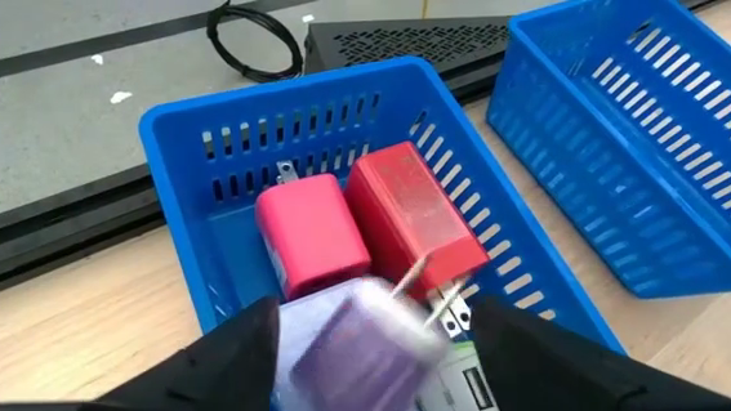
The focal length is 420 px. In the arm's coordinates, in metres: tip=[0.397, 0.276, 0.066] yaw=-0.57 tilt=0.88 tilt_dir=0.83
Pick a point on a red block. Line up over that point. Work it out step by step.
Red block: at (415, 220)
Going straight down, the gripper lands at: (372, 310)
Error right in the picture ≈ 0.021 m
Error up in the picture ≈ 0.038 m
Picture right, in the arm's axes = (cos(yaw), sin(yaw)) = (cos(-0.57), sin(-0.57)) = (0.842, -0.540)
Picture up, in the arm's axes = (-sin(yaw), cos(yaw)) = (0.540, 0.842)
Move = error right × picture right + error up × picture up = 0.021 × (0.842, -0.540) + 0.038 × (0.540, 0.842) = (0.038, 0.021) m
New position = tip + move = (0.397, 0.276) + (0.038, 0.021) = (0.435, 0.297) m
Length of the move = √(0.038² + 0.021²) = 0.043 m
Lined up before the move (within 0.02 m)? 0.043 ≥ 0.02, so no
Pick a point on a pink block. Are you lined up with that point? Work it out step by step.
Pink block: at (311, 237)
Going straight down, the gripper lands at: (372, 310)
Error right in the picture ≈ -0.014 m
Error up in the picture ≈ 0.034 m
Picture right, in the arm's axes = (cos(yaw), sin(yaw)) = (cos(-0.57), sin(-0.57)) = (0.842, -0.540)
Picture up, in the arm's axes = (-sin(yaw), cos(yaw)) = (0.540, 0.842)
Move = error right × picture right + error up × picture up = -0.014 × (0.842, -0.540) + 0.034 × (0.540, 0.842) = (0.007, 0.036) m
New position = tip + move = (0.397, 0.276) + (0.007, 0.036) = (0.404, 0.312) m
Length of the move = √(0.007² + 0.036²) = 0.037 m
Lined up (within 0.02 m)? 0.037 ≥ 0.02, so no
